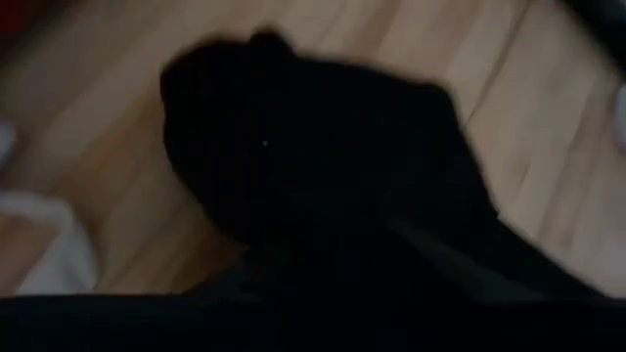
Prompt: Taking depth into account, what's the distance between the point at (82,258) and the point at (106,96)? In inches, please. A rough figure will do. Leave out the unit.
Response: 4

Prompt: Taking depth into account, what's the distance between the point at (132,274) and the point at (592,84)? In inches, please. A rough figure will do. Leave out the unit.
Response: 21

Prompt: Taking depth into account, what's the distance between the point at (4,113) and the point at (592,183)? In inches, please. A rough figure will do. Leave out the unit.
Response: 22

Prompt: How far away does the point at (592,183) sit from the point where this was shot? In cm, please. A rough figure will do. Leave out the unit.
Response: 38

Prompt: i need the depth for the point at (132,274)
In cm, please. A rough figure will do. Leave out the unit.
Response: 19

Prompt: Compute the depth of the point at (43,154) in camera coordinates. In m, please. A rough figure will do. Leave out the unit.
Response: 0.19

